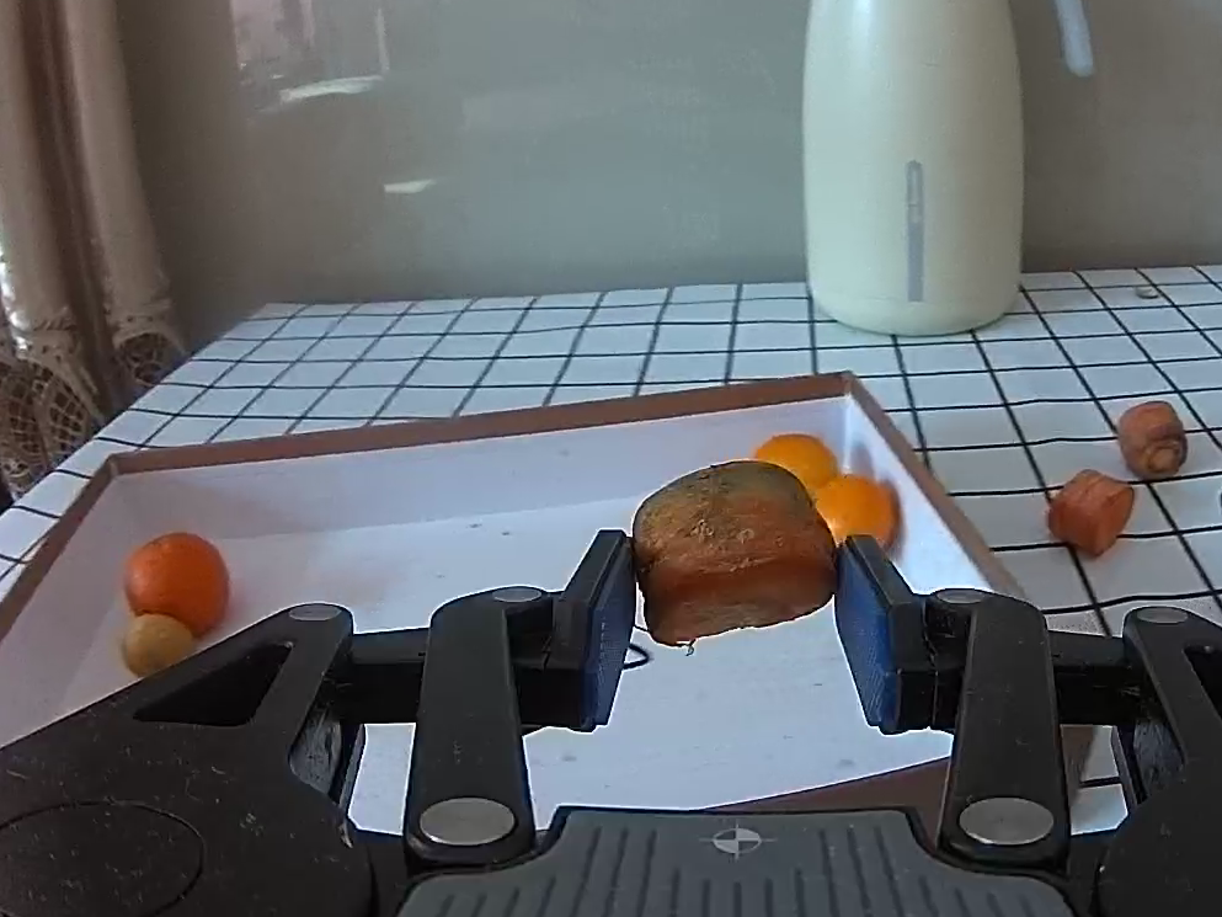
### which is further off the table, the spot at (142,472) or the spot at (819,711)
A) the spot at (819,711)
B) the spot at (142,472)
B

